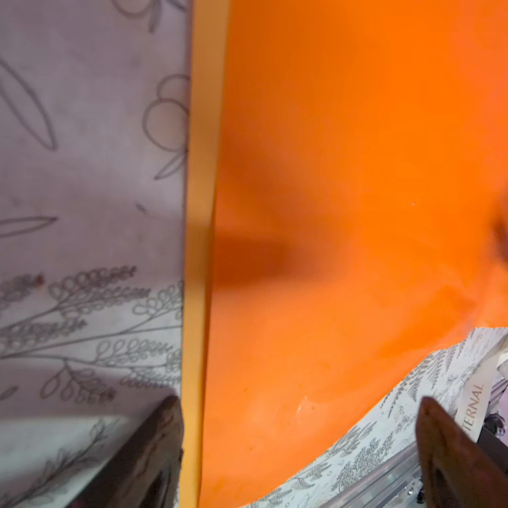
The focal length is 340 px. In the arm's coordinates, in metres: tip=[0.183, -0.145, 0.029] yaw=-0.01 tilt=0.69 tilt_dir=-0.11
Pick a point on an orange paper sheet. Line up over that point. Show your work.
Orange paper sheet: pixel (433, 35)
Going straight down, the gripper lands at: (259, 365)
Error right in the image ≈ 0.059 m
Error up in the image ≈ 0.086 m
Image right, in the arm's axes = (cos(yaw), sin(yaw)) = (cos(-0.01), sin(-0.01)) = (1.000, -0.010)
Image up, in the arm's axes = (-sin(yaw), cos(yaw)) = (0.010, 1.000)
Move = error right × image right + error up × image up = 0.059 × (1.000, -0.010) + 0.086 × (0.010, 1.000) = (0.060, 0.085) m
Goal = tip + move = (0.183, -0.145) + (0.060, 0.085) = (0.243, -0.060) m
Length of the move = √(0.060² + 0.085²) = 0.104 m
Lined up to begin with (within 0.02 m)? 0.104 ≥ 0.02, so no
